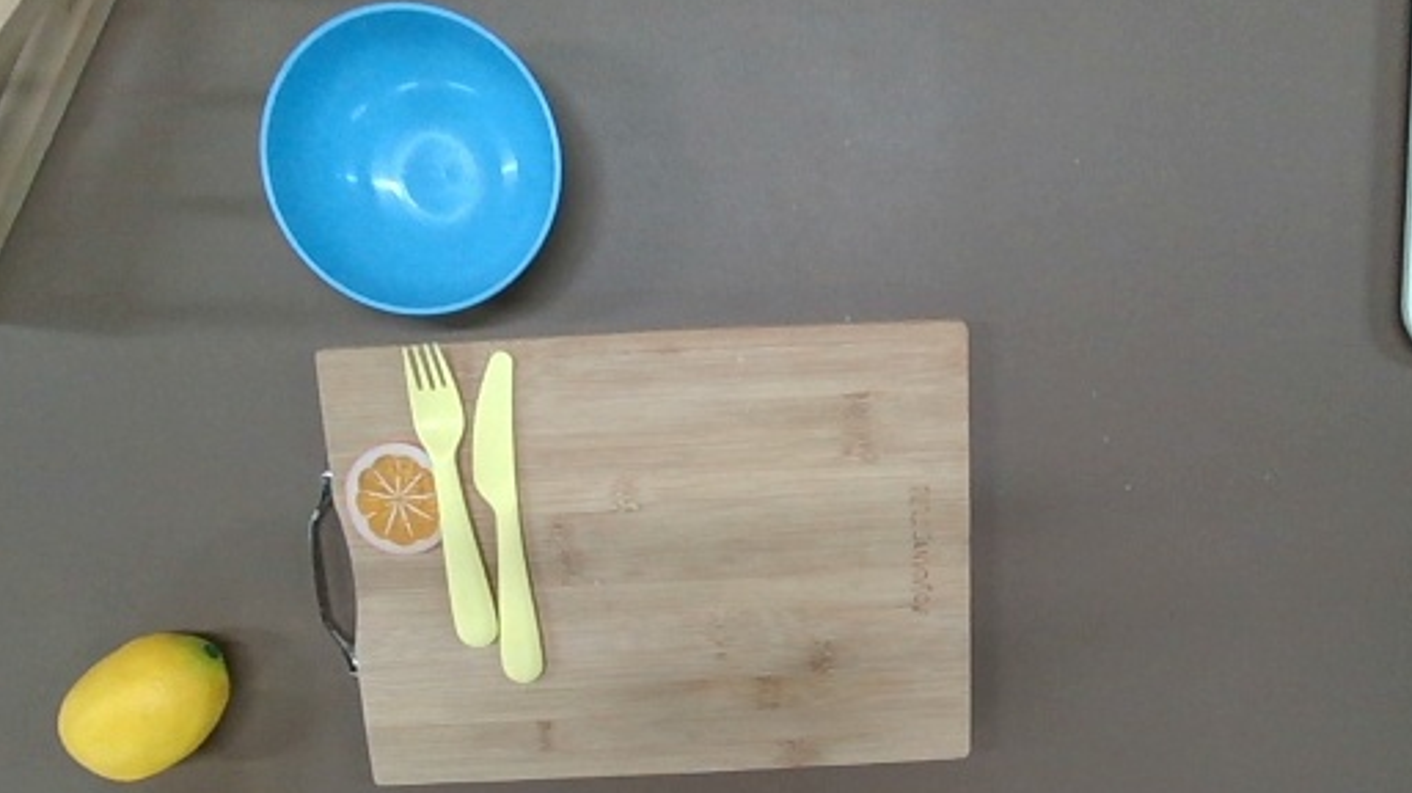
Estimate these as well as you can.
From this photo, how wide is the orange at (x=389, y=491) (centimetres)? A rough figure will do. 5 centimetres.
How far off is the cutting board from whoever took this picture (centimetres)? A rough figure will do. 55 centimetres.
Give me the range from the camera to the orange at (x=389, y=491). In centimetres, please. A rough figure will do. 54 centimetres.
